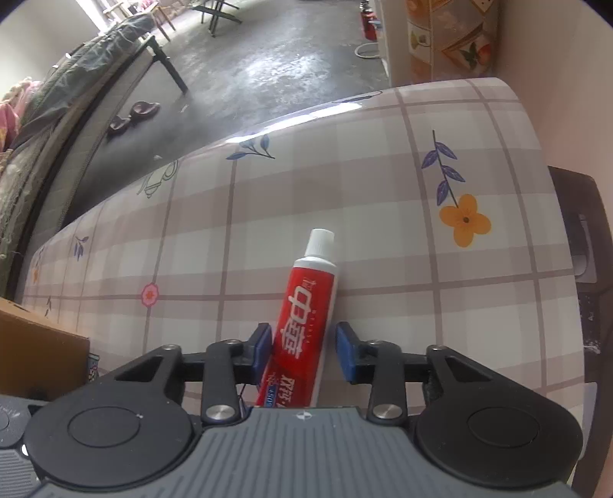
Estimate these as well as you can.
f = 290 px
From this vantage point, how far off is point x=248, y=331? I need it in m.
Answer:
0.178 m
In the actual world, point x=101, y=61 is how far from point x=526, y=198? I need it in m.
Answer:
1.101 m
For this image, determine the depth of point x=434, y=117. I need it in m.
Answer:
0.179 m
